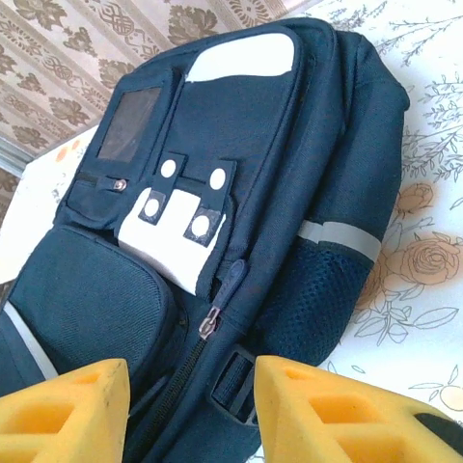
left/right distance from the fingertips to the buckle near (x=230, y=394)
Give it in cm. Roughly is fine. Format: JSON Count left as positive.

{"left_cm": -2}

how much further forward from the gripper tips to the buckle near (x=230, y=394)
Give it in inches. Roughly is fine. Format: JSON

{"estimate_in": 3}

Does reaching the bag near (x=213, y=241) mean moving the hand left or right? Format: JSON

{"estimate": "right"}

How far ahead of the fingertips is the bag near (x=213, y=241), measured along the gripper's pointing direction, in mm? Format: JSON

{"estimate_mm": 139}

